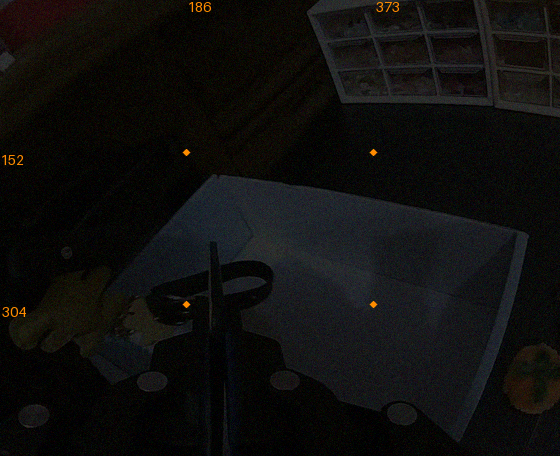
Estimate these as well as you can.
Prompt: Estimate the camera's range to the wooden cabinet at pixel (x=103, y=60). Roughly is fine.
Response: Around 251 mm

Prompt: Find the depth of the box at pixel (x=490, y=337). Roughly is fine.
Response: Around 127 mm

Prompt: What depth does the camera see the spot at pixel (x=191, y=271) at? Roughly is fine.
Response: Around 278 mm

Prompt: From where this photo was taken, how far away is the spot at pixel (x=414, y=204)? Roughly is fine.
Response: Around 281 mm

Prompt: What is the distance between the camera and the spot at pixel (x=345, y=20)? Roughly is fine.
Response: Around 344 mm

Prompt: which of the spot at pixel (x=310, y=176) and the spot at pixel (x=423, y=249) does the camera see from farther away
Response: The spot at pixel (x=310, y=176)

